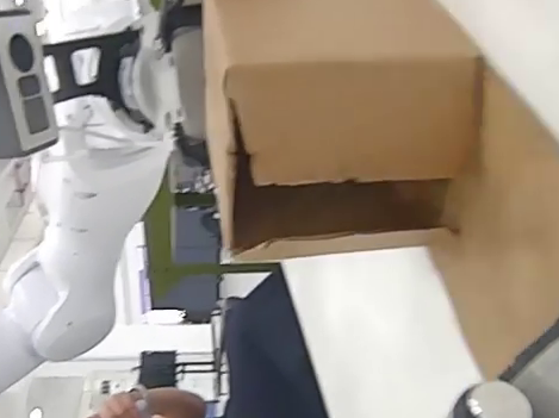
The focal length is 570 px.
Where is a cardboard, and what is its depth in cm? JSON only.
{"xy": [360, 122], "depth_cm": 17.0}
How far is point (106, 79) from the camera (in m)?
0.340
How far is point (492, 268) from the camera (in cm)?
15.5
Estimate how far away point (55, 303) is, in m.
0.588
